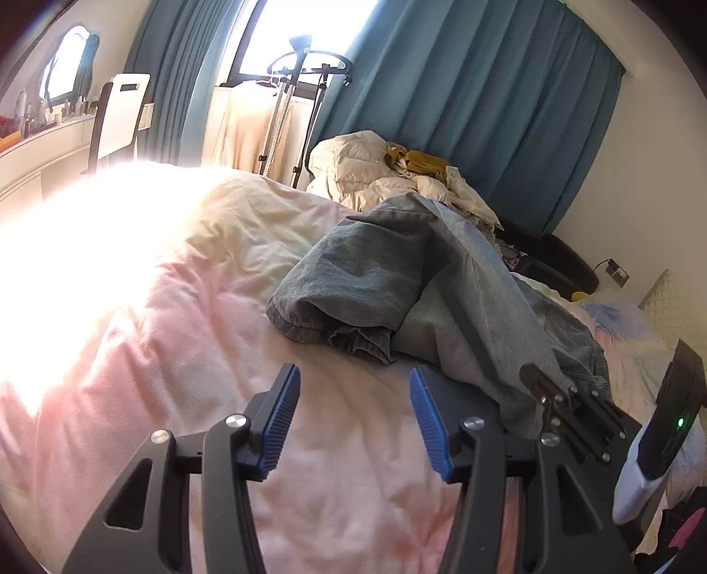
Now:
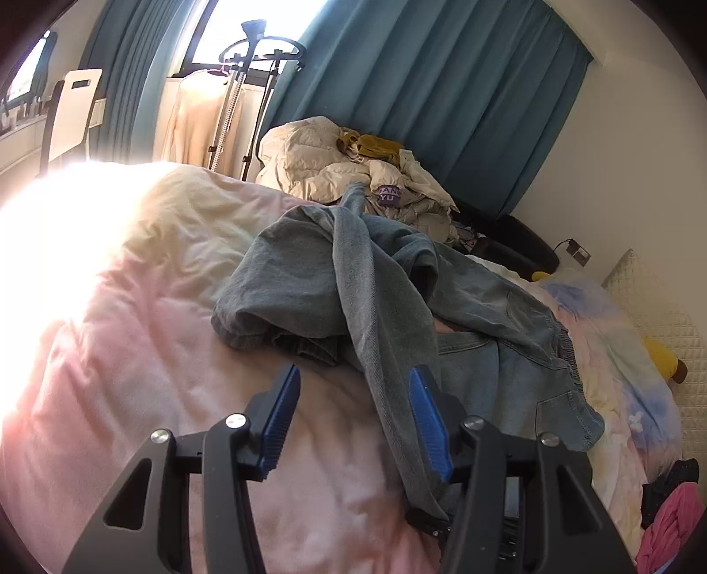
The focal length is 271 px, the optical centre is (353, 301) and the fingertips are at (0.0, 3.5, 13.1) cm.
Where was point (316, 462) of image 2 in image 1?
[365, 455]
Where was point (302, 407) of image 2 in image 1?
[352, 403]
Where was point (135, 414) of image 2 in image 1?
[194, 396]
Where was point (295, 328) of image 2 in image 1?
[350, 318]
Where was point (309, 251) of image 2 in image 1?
[362, 248]
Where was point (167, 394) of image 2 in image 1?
[226, 381]
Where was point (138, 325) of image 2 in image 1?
[201, 315]
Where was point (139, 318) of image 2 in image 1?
[202, 309]
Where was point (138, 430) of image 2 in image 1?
[194, 411]
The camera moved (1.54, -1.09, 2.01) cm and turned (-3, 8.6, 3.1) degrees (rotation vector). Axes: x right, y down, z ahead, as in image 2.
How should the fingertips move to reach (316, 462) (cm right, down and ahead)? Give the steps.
Match in image 1: (365, 455)
Lens distortion: too large to triangulate
Estimated depth ~ 18.8 cm
Right of the camera ~ -2.9 cm
Down from the camera ~ 13.0 cm
Offset = (right, down, depth) - fingertips = (-2.9, 13.0, 18.8) - (0.0, 3.5, 13.1) = (-2.9, 9.5, 5.7) cm
Between the fingers? no
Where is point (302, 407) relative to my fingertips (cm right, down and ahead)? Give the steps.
Match in image 1: (352, 403)
Lens distortion: too large to triangulate
Estimated depth ~ 22.5 cm
Right of the camera ~ -4.5 cm
Down from the camera ~ 9.5 cm
Offset = (right, down, depth) - fingertips = (-4.5, 9.5, 22.5) - (0.0, 3.5, 13.1) = (-4.5, 6.0, 9.4) cm
Between the fingers? no
